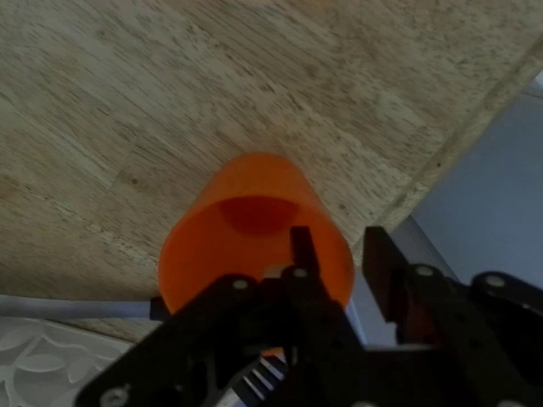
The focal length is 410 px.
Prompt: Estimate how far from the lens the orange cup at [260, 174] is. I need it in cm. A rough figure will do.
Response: 17

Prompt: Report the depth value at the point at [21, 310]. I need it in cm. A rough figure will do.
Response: 26

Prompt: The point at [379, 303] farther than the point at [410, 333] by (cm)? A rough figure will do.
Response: 3

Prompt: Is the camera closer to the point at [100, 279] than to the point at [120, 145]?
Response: no

